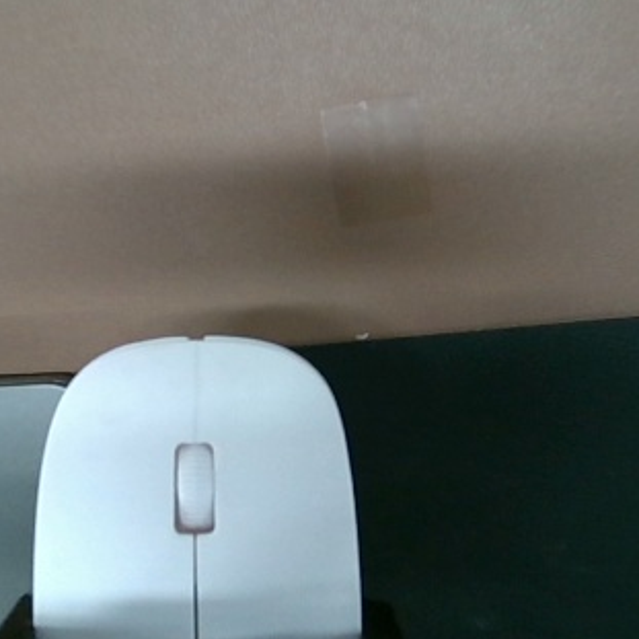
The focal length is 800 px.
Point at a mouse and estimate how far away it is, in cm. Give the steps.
Position in the image: (198, 561)
Edges: (33, 579), (357, 575)
Size in pixels = sqrt((357 - 33)**2 + (579 - 575)**2) = 324 px
True size ~ 5.7 cm
Distance = focal length * true size / size in pixels = 800 * 5.7 / 324 = 14.1 cm
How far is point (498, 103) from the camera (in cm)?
19.6
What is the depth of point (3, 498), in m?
0.23
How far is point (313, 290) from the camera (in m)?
0.22
